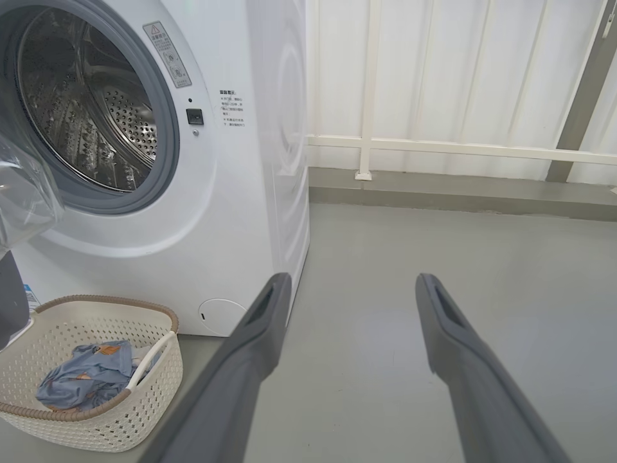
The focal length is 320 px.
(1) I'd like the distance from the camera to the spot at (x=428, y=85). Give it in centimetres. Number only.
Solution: 115.3
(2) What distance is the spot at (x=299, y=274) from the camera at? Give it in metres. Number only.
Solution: 0.857
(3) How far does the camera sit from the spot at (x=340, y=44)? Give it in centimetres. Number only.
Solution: 113.6
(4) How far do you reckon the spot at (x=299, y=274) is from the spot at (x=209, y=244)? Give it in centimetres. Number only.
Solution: 34.9
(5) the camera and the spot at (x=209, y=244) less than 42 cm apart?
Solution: No
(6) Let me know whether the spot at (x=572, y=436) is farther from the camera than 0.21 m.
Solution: Yes
